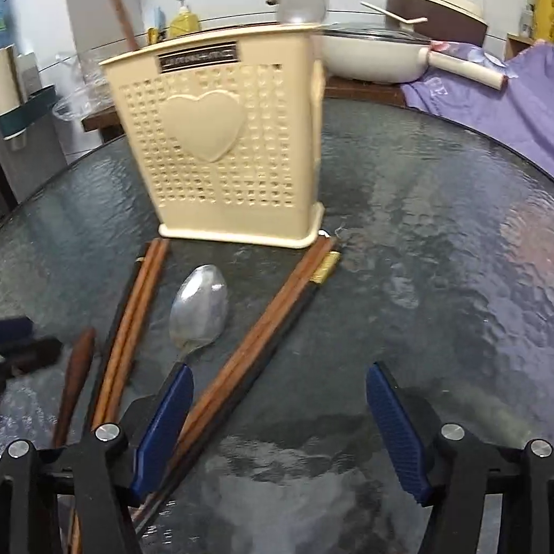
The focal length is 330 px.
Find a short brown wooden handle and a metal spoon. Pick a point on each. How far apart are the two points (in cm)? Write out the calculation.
Short brown wooden handle: pixel (75, 380), depth ≈ 16.9 cm
Metal spoon: pixel (200, 310), depth ≈ 18.8 cm
Difference across the image ≈ 9.1 cm
Depth difference = 18.8 − 16.9 = 1.9 cm
Total distance = √(difference across the image² + depth difference²) = √(9.1² + 1.9²) = 9.3 cm
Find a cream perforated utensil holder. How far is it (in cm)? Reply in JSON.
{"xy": [225, 145], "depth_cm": 19.3}
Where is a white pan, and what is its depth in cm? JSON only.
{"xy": [374, 54], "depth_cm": 53.3}
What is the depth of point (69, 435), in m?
0.149
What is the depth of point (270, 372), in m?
0.176
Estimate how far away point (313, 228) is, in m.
0.249
